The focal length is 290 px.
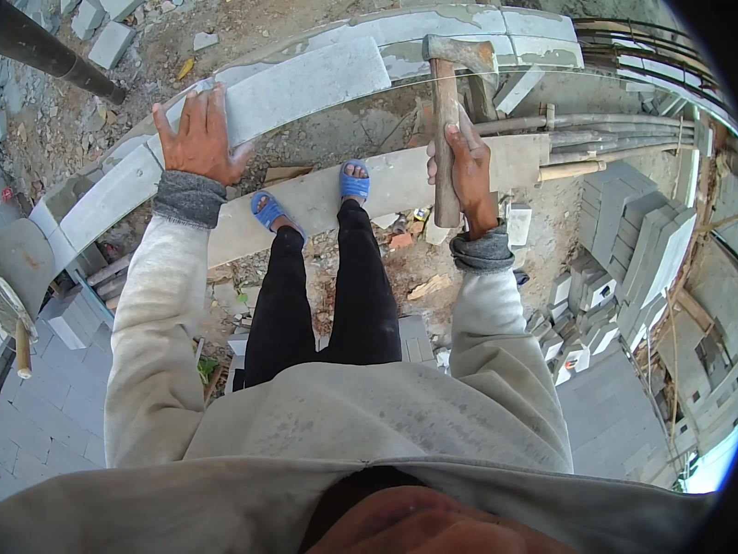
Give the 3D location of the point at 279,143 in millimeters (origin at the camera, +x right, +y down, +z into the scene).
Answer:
(-418, -651, 1220)

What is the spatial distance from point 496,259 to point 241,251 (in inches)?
42.82

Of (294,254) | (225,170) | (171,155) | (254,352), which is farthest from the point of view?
(294,254)

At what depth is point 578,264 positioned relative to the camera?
200.8 cm

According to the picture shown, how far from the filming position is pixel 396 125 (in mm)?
1250

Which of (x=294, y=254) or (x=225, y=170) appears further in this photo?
(x=294, y=254)

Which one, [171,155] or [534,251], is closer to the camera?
[171,155]

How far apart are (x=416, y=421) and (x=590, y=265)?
250.6cm

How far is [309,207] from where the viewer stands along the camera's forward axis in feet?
3.570

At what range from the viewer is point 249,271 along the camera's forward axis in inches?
65.74

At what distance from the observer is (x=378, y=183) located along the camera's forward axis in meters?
1.074

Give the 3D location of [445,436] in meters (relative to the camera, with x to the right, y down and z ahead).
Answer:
(0.076, 0.148, 0.230)

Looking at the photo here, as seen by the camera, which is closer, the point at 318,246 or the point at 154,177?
the point at 154,177

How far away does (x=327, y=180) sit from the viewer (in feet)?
3.428

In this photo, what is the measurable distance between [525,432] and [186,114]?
1.613ft

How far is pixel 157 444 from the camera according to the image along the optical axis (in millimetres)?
165

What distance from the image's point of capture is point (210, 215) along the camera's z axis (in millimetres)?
291

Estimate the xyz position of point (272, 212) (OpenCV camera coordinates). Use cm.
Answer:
(-36.9, -25.3, 103.4)

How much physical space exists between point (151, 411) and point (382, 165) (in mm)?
1061

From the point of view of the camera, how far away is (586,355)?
2.308m

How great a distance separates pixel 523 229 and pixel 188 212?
6.191 feet

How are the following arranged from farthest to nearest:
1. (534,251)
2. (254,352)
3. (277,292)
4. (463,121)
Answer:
(534,251) > (277,292) > (254,352) > (463,121)

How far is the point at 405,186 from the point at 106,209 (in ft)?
3.329
